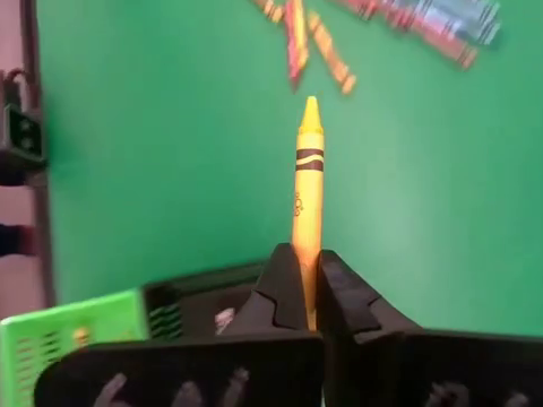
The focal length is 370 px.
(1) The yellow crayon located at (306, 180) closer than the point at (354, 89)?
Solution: yes
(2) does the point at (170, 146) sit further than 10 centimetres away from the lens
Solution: yes
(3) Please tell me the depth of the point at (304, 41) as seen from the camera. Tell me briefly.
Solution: Maybe 36.5 centimetres.
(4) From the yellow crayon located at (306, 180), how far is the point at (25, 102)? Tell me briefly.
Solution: It comes to 38.8 centimetres.
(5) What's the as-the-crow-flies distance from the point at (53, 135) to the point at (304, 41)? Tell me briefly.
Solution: Close to 27.0 centimetres.
